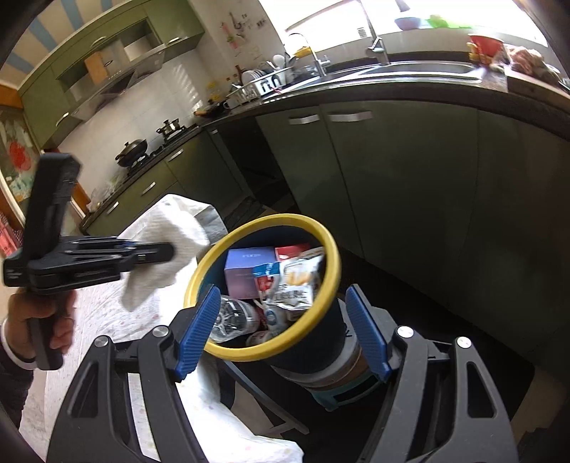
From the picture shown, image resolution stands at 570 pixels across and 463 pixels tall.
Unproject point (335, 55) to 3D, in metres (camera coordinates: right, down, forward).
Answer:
(0.271, -0.912, 0.817)

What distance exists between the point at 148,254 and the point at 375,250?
29.71 inches

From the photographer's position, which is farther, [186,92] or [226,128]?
[186,92]

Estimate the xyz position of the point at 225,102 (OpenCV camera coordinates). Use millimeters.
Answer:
(-472, -1086, 1535)

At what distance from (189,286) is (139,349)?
0.898ft

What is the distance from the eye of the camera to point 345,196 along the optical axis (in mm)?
703

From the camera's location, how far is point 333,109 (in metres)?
0.477

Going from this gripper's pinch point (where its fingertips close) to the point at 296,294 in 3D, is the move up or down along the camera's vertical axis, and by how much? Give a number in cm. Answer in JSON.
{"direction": "down", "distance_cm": 2.9}

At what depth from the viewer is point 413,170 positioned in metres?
0.407

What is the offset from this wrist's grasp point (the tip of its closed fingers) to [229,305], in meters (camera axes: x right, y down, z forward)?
(-0.063, 0.048, 0.113)

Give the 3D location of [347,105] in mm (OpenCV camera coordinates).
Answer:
(151, -298, 431)

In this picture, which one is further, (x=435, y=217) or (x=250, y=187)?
(x=250, y=187)

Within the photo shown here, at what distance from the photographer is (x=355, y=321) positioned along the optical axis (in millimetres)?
97

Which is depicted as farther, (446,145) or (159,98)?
(159,98)

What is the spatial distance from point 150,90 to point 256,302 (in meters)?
2.201

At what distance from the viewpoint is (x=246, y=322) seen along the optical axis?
0.256 m

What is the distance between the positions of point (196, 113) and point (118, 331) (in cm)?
170.0

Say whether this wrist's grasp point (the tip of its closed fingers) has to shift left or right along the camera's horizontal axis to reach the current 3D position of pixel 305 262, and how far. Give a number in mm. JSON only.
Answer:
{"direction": "right", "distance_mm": 27}

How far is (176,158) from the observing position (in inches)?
56.93

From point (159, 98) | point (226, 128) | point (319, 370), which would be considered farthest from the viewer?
point (159, 98)

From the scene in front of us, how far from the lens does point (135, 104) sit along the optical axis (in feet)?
4.708

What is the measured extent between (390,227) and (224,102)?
1628 millimetres

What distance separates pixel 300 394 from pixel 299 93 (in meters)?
1.005

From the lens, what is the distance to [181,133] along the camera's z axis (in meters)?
1.545

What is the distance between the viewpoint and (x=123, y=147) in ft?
4.987

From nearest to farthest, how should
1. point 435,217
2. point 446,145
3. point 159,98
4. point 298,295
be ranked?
point 298,295
point 446,145
point 435,217
point 159,98

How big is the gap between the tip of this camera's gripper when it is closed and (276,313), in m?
0.117
